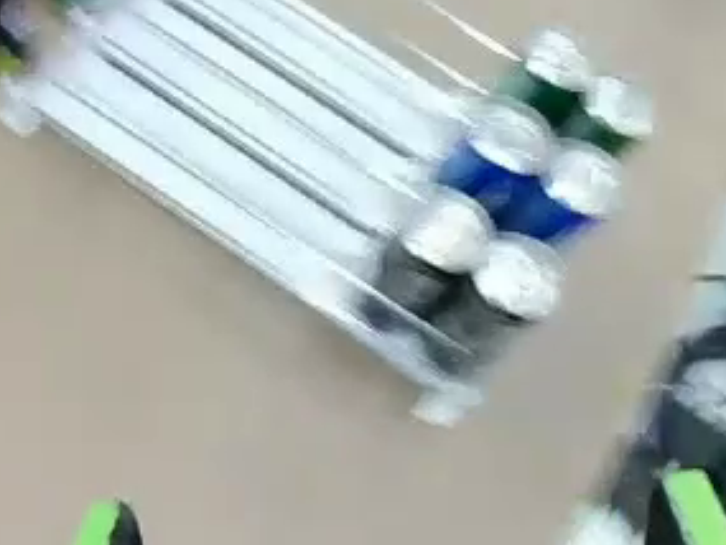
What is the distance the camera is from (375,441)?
598mm

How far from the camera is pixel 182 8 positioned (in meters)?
0.683

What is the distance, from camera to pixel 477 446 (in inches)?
24.31

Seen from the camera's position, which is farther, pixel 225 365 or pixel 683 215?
pixel 683 215

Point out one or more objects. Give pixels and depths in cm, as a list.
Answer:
- rack [253, 126]: 65.9 cm

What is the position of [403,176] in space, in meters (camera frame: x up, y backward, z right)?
(0.070, -0.675, 0.030)

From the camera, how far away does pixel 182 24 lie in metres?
0.676

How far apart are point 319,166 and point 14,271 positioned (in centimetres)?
22.8

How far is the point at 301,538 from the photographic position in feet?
1.834

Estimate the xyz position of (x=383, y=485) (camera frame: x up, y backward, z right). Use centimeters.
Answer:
(-13.8, -58.8, 1.4)

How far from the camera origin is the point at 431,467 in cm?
60.2

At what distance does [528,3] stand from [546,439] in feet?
1.287

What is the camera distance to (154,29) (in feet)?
2.188

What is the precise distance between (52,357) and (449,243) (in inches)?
10.08

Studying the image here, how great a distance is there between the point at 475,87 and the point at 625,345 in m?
0.238

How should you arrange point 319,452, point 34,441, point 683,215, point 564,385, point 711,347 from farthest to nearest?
point 711,347
point 683,215
point 564,385
point 319,452
point 34,441

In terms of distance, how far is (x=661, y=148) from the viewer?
0.774 metres

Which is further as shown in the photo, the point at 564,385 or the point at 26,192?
the point at 564,385
